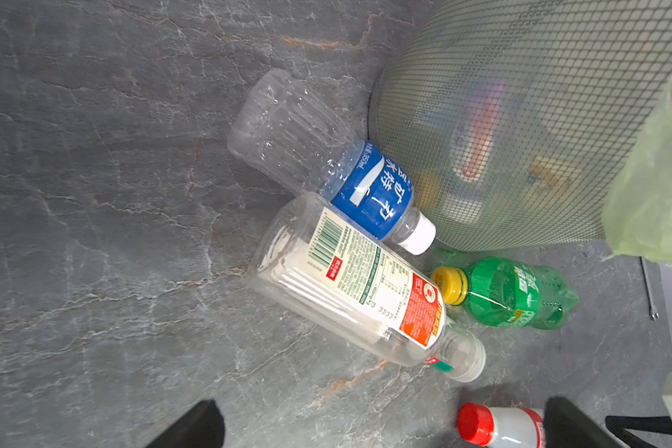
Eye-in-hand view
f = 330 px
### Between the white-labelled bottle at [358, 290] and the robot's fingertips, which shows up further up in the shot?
The white-labelled bottle at [358, 290].

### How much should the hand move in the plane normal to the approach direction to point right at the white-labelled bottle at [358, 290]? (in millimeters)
9 millimetres to the left, then 27 millimetres down.

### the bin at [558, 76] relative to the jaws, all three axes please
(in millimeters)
88 millimetres to the right, then 81 millimetres up, then 108 millimetres forward.

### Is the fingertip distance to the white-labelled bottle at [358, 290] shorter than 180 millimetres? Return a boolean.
True

